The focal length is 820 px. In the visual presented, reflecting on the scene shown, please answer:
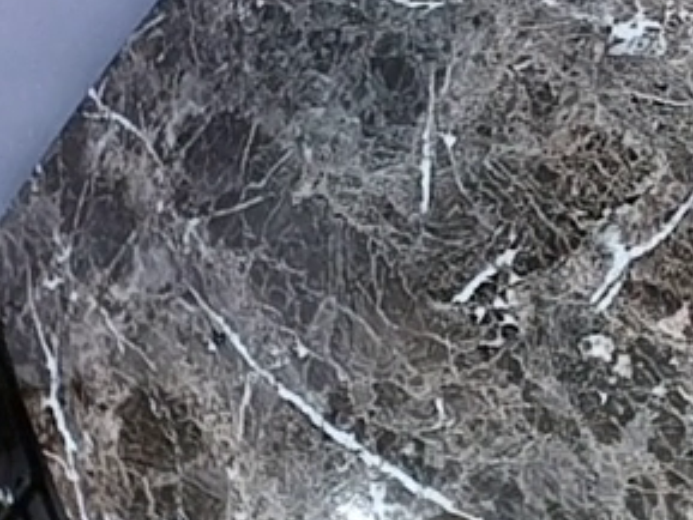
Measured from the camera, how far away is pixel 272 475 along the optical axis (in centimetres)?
43.5

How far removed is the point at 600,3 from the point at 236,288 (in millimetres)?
267

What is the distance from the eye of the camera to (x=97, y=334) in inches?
22.29

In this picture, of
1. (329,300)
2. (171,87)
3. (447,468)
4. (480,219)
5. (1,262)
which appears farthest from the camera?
(1,262)

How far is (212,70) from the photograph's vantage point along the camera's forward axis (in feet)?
1.903

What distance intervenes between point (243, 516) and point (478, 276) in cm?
18.6

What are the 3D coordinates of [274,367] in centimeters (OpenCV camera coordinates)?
(-4.0, 6.0, 45.7)

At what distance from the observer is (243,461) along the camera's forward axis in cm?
45.0

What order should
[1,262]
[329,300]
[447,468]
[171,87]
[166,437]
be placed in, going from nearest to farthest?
[447,468], [329,300], [166,437], [171,87], [1,262]

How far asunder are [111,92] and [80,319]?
0.197 m

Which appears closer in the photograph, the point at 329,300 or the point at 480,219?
the point at 480,219

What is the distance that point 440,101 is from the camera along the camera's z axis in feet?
1.457

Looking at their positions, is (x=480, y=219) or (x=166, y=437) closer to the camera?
(x=480, y=219)

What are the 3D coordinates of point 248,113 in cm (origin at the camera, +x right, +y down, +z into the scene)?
(-6.6, -9.6, 53.9)

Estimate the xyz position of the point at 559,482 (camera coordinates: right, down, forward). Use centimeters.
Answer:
(9.0, 9.8, 34.0)

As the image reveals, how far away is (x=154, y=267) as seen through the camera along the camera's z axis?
1.804 feet

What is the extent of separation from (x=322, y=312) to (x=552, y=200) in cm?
14.1

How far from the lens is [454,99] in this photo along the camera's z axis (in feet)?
1.437

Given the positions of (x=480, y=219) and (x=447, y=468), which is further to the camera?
(x=480, y=219)

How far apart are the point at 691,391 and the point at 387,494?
154mm

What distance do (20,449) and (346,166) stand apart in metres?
0.329

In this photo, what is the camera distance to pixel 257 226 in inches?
19.69

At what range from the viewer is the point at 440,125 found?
1.440ft
